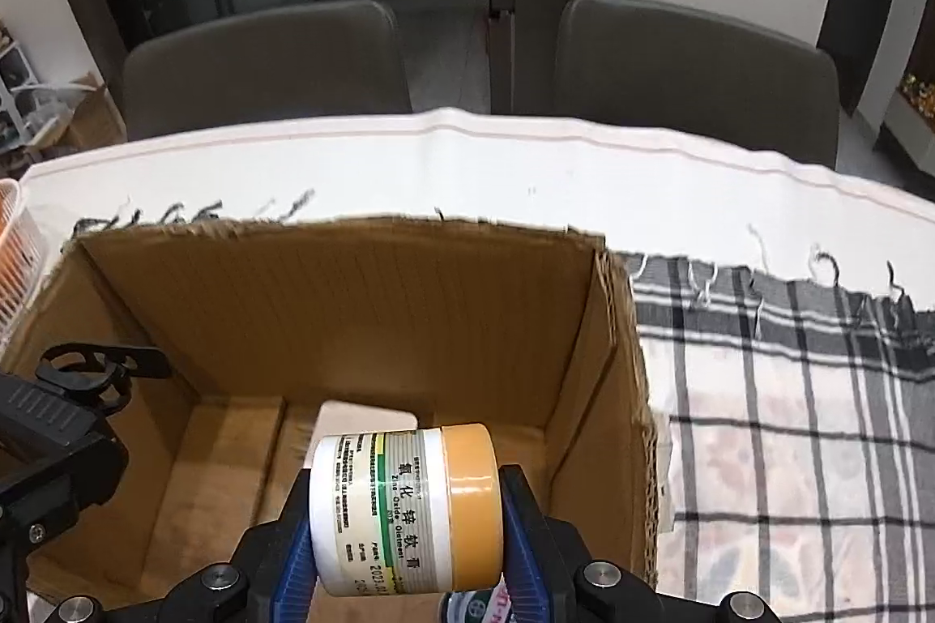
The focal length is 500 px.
Input: Destination is the white ointment jar. Moving the open cardboard box at (x=336, y=274) there: closer to the camera or farther from the camera?
1: farther
2: closer
Output: 2
Input: Would the gripper, opening to 2 centimeters, be too small for the white ointment jar?
1: Yes
2: No
Output: 1
Input: The open cardboard box at (x=336, y=274) won't move. To reach it, does the white ointment jar go up or down in the image?
1: up
2: down
Output: 1
